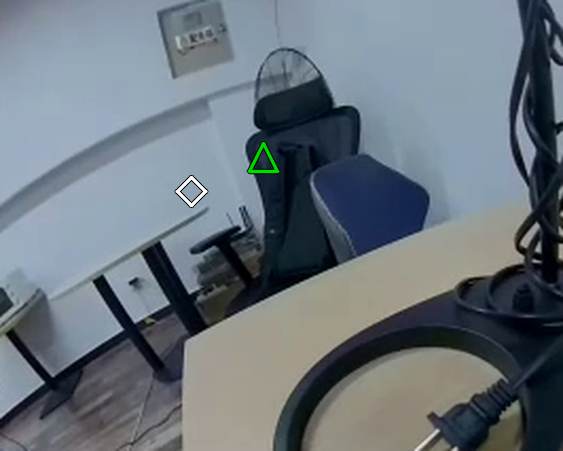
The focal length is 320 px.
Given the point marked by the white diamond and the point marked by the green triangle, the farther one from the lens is the point marked by the white diamond.
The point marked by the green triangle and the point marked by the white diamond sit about 1.37 meters from each other.
